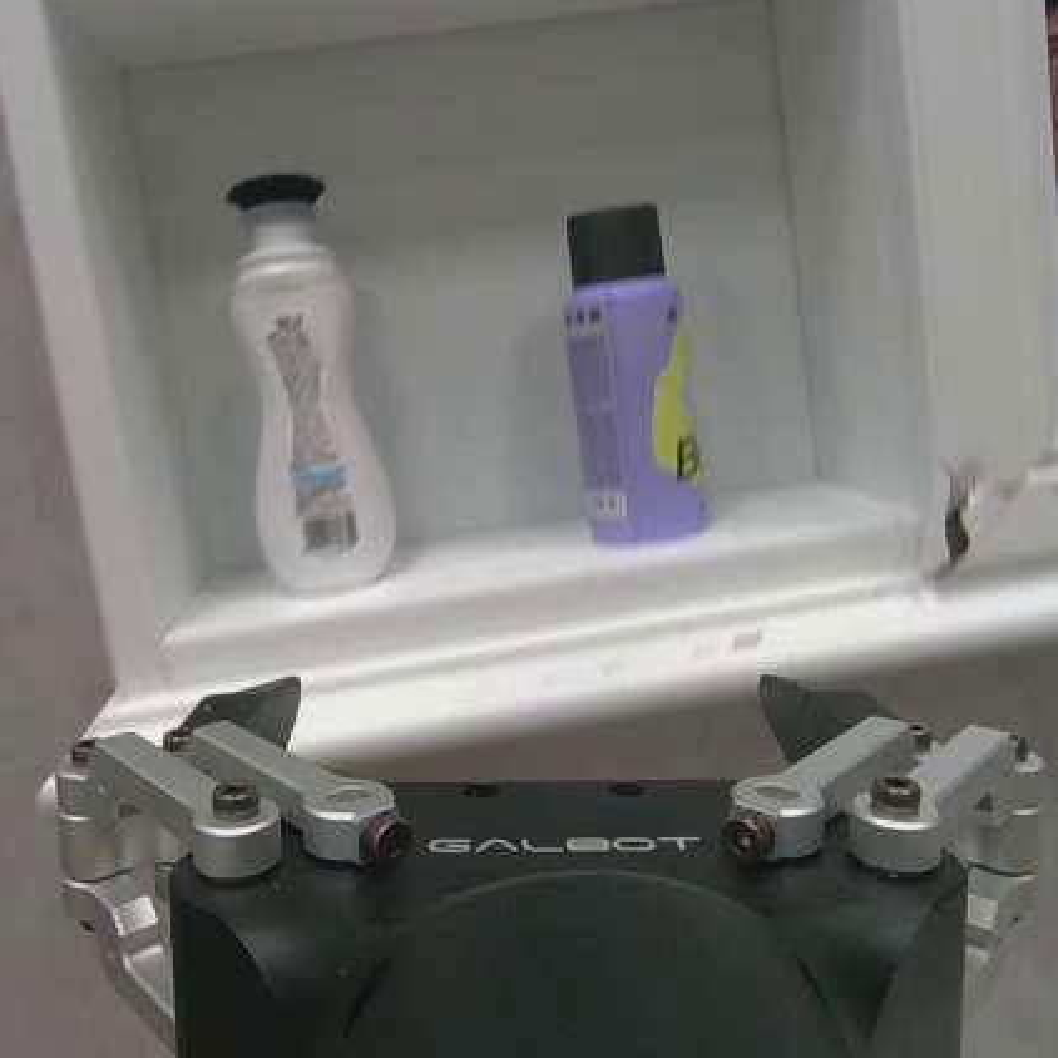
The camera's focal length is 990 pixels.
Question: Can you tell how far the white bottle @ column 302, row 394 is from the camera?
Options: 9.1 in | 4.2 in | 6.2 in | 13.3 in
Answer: 13.3 in

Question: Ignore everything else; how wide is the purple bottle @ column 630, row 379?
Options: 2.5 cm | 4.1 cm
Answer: 4.1 cm

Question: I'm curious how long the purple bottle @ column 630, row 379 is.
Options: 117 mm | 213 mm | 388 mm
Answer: 117 mm

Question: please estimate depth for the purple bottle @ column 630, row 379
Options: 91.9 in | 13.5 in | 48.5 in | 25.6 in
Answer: 13.5 in

